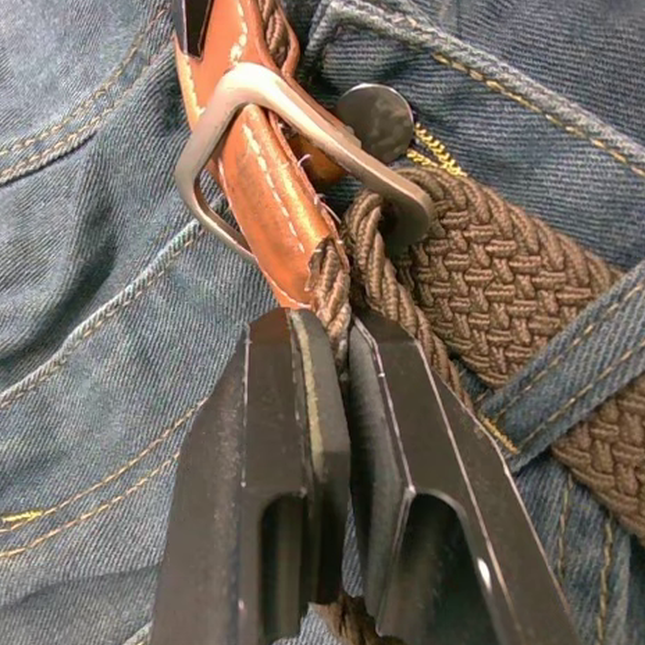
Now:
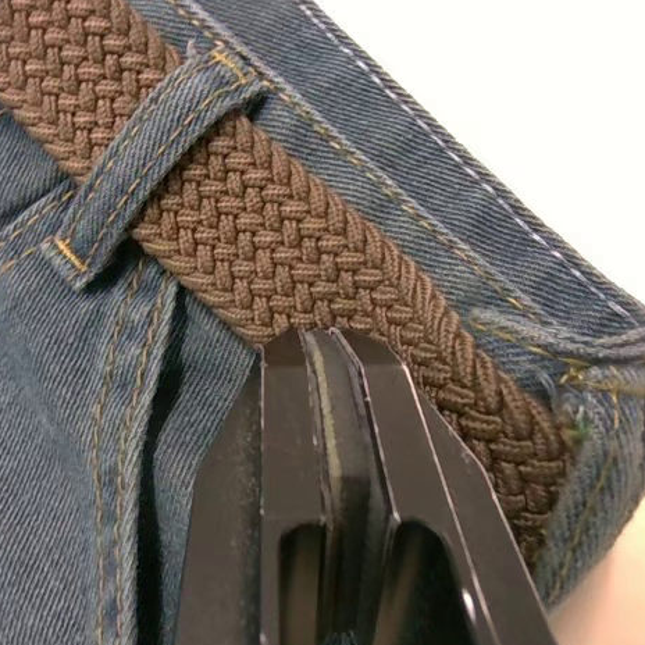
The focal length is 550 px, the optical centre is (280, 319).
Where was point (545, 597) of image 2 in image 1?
on the gripper
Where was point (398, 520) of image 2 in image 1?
on the gripper
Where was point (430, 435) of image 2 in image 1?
on the gripper
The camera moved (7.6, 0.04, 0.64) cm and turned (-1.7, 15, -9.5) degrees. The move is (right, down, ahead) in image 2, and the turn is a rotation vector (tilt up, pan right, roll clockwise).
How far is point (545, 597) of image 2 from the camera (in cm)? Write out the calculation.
In image 1: it moves with the camera, so can't triangulate
Depth by eye ≈ 8.0 cm
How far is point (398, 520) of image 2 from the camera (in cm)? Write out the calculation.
In image 1: it moves with the camera, so can't triangulate
Depth by eye ≈ 5.5 cm
